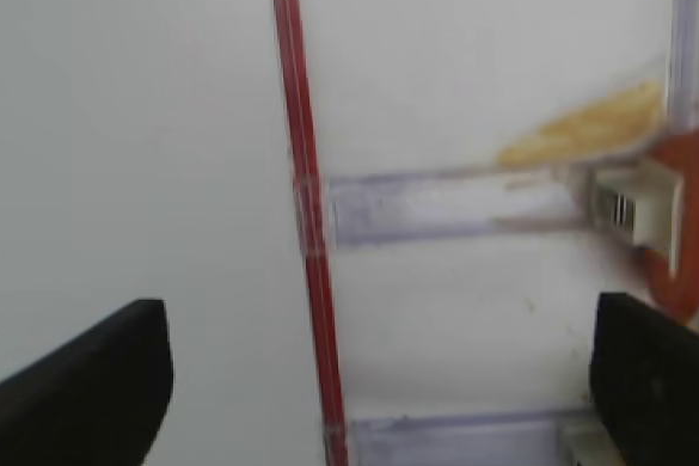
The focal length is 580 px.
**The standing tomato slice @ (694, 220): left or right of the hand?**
right

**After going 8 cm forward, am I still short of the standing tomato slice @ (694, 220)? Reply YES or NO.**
YES

